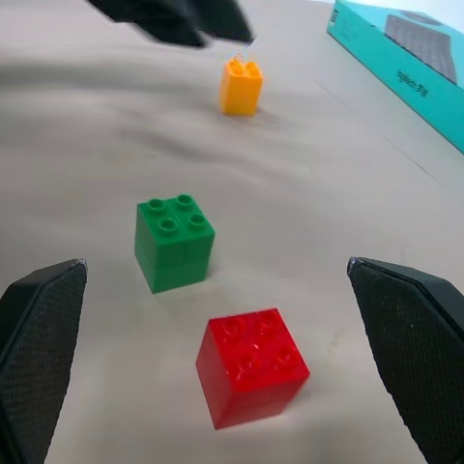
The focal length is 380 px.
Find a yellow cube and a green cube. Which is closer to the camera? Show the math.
Yellow cube: at (242, 86), depth: about 32.5 cm
Green cube: at (172, 243), depth: about 17.7 cm
Comparison: 17.7 < 32.5
Closer: green cube
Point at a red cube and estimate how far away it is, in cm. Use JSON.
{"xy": [251, 365], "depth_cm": 13.4}
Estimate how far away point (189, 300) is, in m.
0.195
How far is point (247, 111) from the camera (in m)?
0.342
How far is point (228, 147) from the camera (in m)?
0.302
